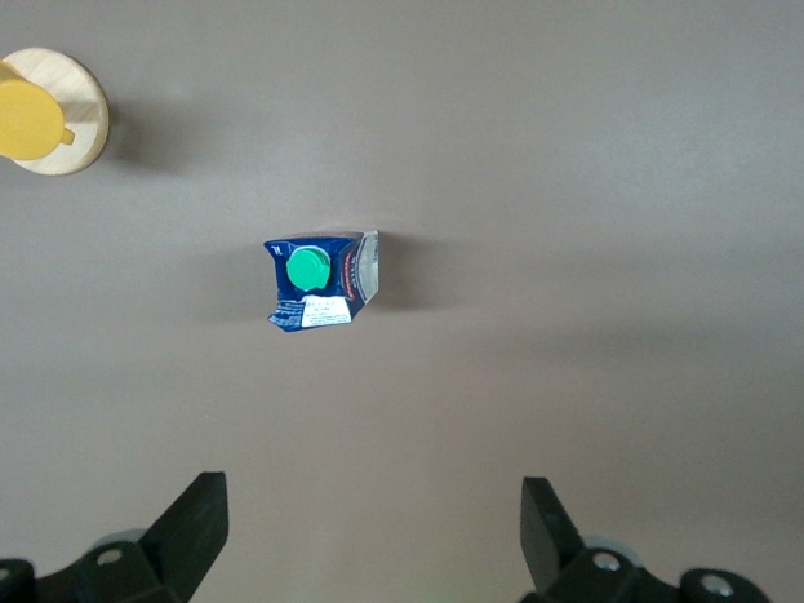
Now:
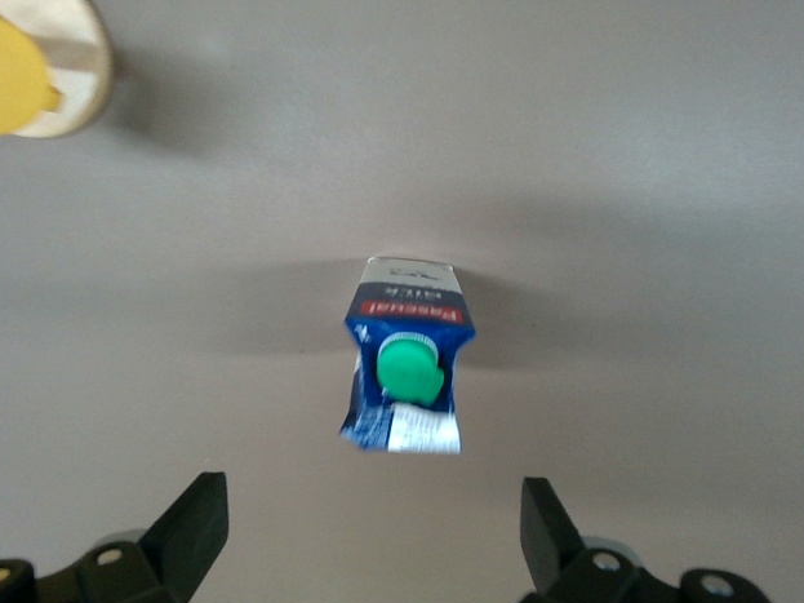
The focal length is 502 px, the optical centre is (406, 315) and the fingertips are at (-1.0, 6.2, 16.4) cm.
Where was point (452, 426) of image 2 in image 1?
[342, 305]
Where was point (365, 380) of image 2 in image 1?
[279, 280]
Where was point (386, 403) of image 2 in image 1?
[299, 297]
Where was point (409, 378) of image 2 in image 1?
[308, 274]
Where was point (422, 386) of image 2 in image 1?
[316, 278]
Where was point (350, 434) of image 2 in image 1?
[275, 319]
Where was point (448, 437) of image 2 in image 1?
[341, 312]
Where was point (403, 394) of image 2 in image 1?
[305, 286]
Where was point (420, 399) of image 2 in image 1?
[316, 288]
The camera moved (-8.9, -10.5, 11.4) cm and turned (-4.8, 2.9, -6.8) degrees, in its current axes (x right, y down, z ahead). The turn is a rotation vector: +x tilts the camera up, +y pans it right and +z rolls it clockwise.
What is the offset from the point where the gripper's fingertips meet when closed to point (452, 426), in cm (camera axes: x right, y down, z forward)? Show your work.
In image 1: (342, 305)
Lens distortion: small
Without the rotation = (342, 305) rotated by (4.8, -2.9, 6.8) degrees = (320, 253)
Shift in y = 253 − 426 = -173 px
Pixels from centre = 253 − 315 = -62 px
Depth = (focal length × move down − pixels from centre × move ahead) ÷ shift = (502 × (-10.5) − (-62) × 11.4) ÷ (-173) = (-5271 − (-706.8)) ÷ (-173) = -4564.2 ÷ (-173) = 26.4 cm
Right of the camera = (x − centre x) × depth ÷ focal length = (452 − 406) × 26.4 ÷ 502 = 2.4 cm
Down from the camera = (y − centre y) × depth ÷ focal length = (426 − 315) × 26.4 ÷ 502 = 5.8 cm
From the fingertips = (right, down, depth) − fingertips = (2.4, 5.8, 26.4) − (-1.0, 6.2, 16.4) = (3.4, -0.4, 10.0) cm
Is that point where the fingertips would close? no
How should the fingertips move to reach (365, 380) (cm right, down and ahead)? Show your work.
In image 1: (279, 280)
Lens distortion: small
Without the rotation = (279, 280) rotated by (4.8, -2.9, 6.8) degrees = (258, 220)
Shift in y = 220 − 380 = -160 px
Pixels from centre = 220 − 315 = -95 px
Depth = (focal length × move down − pixels from centre × move ahead) ÷ shift = (502 × (-10.5) − (-95) × 11.4) ÷ (-160) = (-5271 − (-1083)) ÷ (-160) = -4188 ÷ (-160) = 26.2 cm
Right of the camera = (x − centre x) × depth ÷ focal length = (365 − 406) × 26.2 ÷ 502 = -2.1 cm
Down from the camera = (y − centre y) × depth ÷ focal length = (380 − 315) × 26.2 ÷ 502 = 3.4 cm
From the fingertips = (right, down, depth) − fingertips = (-2.1, 3.4, 26.2) − (-1.0, 6.2, 16.4) = (-1.1, -2.8, 9.8) cm
Is that point where the fingertips would close? no
